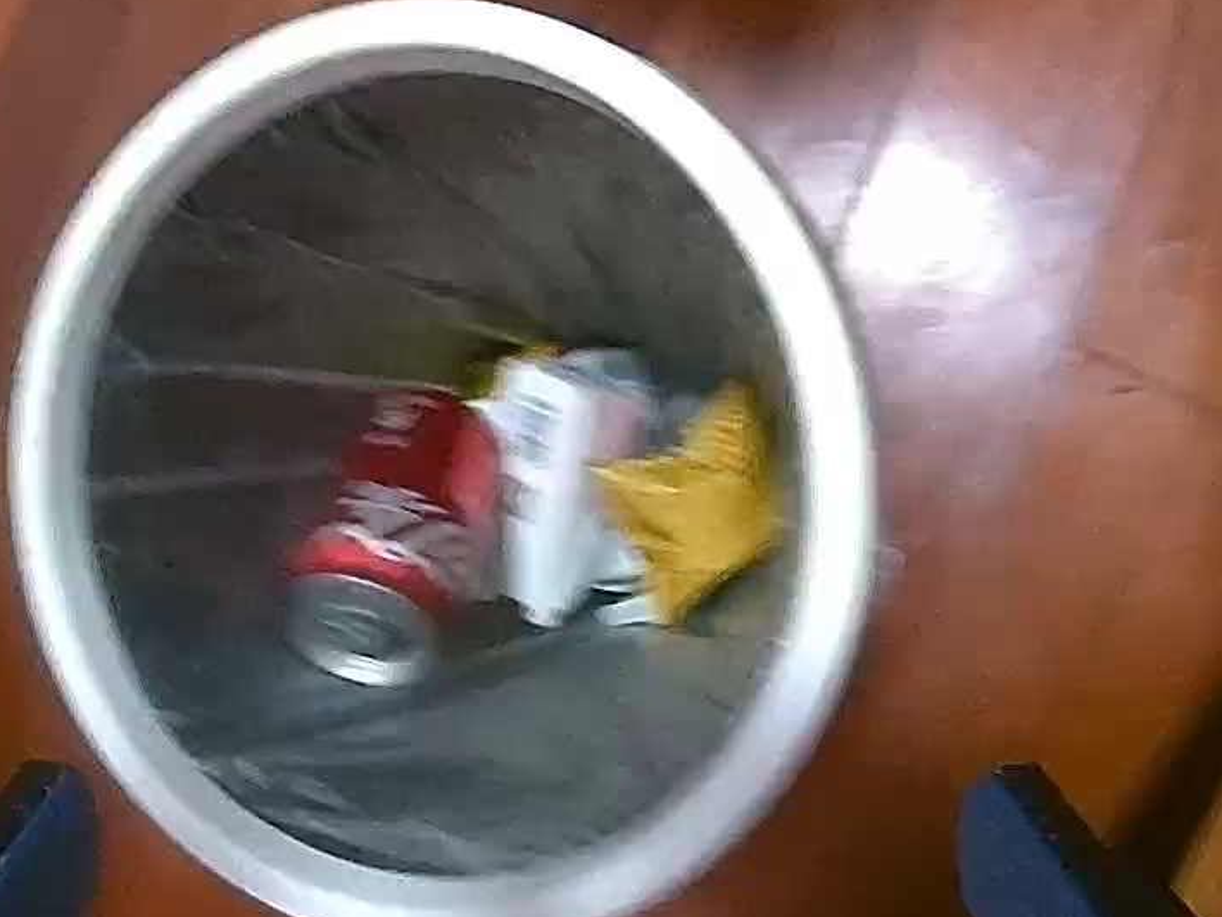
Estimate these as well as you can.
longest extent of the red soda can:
11.7 centimetres
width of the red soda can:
6.2 centimetres
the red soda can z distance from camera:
36.5 centimetres
